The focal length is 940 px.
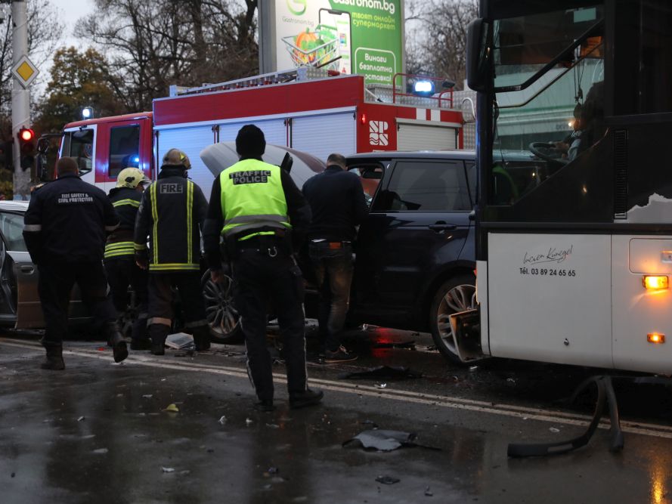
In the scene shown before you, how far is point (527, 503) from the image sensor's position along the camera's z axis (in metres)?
4.42

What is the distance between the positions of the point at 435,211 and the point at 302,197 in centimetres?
196

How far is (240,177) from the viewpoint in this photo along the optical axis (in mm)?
6406

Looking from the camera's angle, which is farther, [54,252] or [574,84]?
[54,252]

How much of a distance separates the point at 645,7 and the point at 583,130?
82 centimetres

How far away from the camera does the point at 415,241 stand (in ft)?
26.7

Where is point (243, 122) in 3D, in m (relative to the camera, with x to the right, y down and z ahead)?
(-1.40, -1.94, 14.12)

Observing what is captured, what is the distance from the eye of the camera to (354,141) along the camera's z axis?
12.6 m

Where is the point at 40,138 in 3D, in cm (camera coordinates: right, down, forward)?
(-514, -197, 1628)

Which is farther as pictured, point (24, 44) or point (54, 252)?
point (24, 44)

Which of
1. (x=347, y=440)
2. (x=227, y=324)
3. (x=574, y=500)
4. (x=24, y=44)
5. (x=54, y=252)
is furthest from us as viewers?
(x=24, y=44)

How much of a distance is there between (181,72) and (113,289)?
29.4m

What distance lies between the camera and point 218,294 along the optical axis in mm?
9516

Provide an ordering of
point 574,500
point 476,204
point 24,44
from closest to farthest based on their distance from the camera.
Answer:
point 574,500, point 476,204, point 24,44

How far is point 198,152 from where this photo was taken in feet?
48.0

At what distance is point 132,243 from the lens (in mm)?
9310

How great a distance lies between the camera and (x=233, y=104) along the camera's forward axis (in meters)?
14.3

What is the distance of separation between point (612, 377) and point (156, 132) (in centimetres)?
1105

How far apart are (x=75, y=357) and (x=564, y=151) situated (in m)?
5.06

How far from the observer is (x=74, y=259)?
8.08 metres

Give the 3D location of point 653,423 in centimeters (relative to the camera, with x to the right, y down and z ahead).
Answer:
(200, 108, 594)

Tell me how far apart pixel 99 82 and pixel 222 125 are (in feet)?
123

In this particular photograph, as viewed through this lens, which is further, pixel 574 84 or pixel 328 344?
pixel 328 344
